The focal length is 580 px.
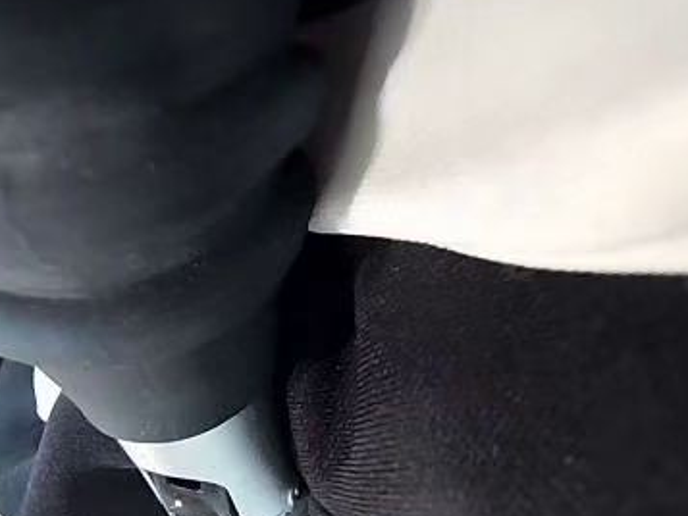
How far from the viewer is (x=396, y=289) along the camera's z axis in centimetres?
7.4

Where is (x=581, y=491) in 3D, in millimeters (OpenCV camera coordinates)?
(26, 25, 62)

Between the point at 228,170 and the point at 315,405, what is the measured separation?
38 millimetres

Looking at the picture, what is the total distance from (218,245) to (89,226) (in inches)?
0.51

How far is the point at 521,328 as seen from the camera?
0.220ft

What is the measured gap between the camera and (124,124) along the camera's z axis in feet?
0.169

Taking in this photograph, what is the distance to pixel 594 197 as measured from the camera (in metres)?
0.059

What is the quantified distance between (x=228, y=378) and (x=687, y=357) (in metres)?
0.051

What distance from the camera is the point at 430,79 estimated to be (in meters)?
0.066

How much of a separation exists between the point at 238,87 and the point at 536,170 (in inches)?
1.26

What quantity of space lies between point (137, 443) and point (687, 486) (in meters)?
0.065

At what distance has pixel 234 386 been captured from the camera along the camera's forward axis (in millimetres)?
73

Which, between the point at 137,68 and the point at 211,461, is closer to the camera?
the point at 137,68

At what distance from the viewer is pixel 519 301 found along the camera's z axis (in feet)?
0.222

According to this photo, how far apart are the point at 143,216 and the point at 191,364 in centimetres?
2.0

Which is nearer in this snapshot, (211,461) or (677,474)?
(677,474)

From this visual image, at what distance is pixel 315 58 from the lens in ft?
0.204

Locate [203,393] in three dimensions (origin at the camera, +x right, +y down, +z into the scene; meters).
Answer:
(-0.017, 0.017, 0.071)

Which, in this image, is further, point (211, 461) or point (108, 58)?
point (211, 461)

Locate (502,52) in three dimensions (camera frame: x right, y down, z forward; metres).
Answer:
(0.017, -0.022, 0.062)

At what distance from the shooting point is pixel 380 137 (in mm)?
70
